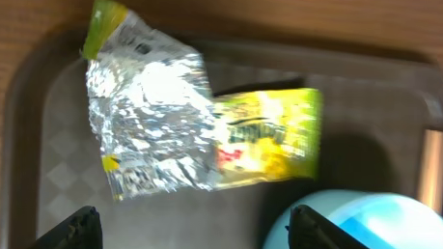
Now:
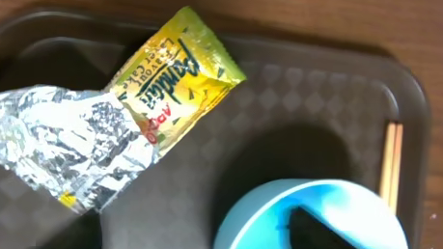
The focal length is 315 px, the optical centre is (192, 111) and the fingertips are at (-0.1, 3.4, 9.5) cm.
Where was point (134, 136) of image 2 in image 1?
[198, 152]
